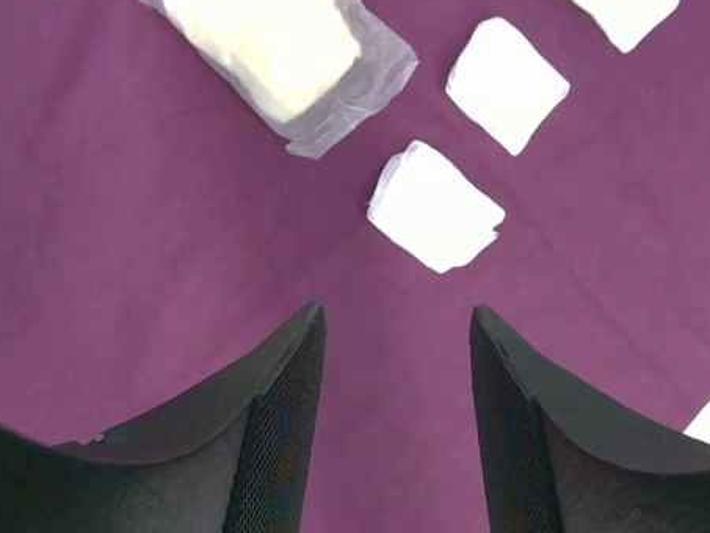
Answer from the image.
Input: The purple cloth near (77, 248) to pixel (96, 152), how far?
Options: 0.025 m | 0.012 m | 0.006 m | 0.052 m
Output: 0.052 m
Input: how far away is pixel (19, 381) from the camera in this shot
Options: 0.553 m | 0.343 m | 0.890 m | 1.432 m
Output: 0.343 m
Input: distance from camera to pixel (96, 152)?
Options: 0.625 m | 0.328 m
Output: 0.328 m
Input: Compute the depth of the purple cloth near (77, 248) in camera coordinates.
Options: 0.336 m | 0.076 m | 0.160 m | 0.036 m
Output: 0.336 m
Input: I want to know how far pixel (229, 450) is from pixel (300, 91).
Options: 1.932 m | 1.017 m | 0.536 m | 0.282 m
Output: 0.282 m
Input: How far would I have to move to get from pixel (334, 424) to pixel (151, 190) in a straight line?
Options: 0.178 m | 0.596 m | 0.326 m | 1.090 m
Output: 0.178 m
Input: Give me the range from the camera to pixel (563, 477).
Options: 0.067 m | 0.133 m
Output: 0.067 m
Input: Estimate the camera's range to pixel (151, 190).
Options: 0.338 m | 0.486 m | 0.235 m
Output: 0.338 m
